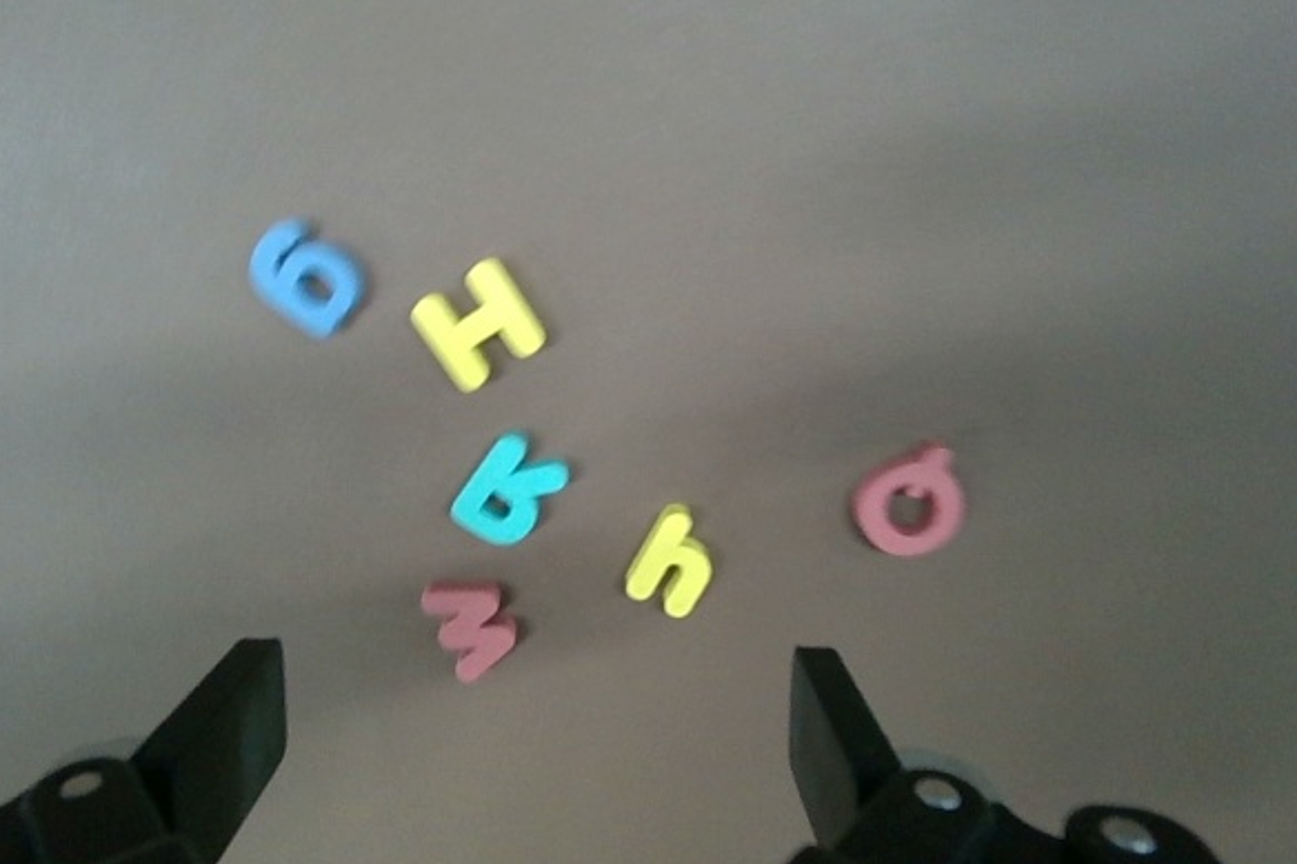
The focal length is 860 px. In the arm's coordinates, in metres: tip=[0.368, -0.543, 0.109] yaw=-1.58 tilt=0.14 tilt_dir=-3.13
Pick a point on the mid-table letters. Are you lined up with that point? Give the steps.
Mid-table letters: pixel (496, 489)
Going straight down, the gripper lands at: (559, 479)
Error right in the picture: about -0.020 m
Error up in the picture: about -0.003 m
Picture right, in the arm's axes = (cos(yaw), sin(yaw)) = (cos(-1.58), sin(-1.58)) = (-0.009, -1.000)
Picture up, in the arm's axes = (-sin(yaw), cos(yaw)) = (1.000, -0.009)
Move = error right * picture right + error up * picture up = -0.020 * (-0.009, -1.000) + (-0.003) * (1.000, -0.009) = (-0.003, 0.020) m
New position = tip + move = (0.368, -0.543) + (-0.003, 0.020) = (0.365, -0.523) m
Distance to move = sqrt((-0.003)^2 + 0.020^2) = 0.02022 m
Lined up (within 0.02 m)? 0.02022 >= 0.02, so no
